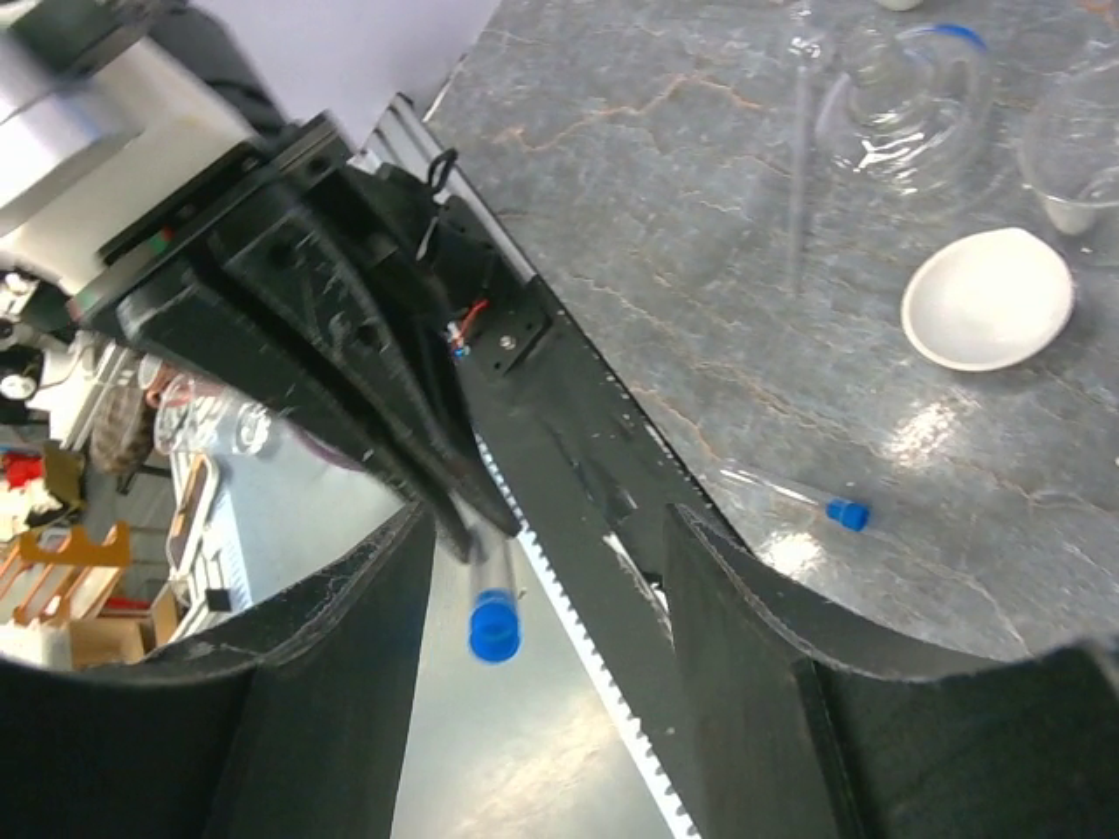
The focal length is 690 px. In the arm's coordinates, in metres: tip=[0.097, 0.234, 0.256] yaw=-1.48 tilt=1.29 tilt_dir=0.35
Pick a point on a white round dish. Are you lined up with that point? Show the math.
White round dish: at (992, 298)
Spot straight below the gripper: (890, 585)
Gap right in the picture: about 0.068 m
Gap up in the picture: about 0.120 m
Picture right, in the arm's axes = (cos(yaw), sin(yaw)) = (cos(-1.48), sin(-1.48)) = (0.091, -0.996)
Picture up, in the arm's axes = (-sin(yaw), cos(yaw)) = (0.996, 0.091)
Move = gap right * picture right + gap up * picture up = 0.068 * (0.091, -0.996) + 0.120 * (0.996, 0.091) = (0.126, -0.057) m
Goal = tip + move = (0.097, 0.234) + (0.126, -0.057) = (0.223, 0.177) m
Length of the move = sqrt(0.126^2 + (-0.057)^2) = 0.138 m
Lined up (within 0.02 m)? 0.138 >= 0.02, so no
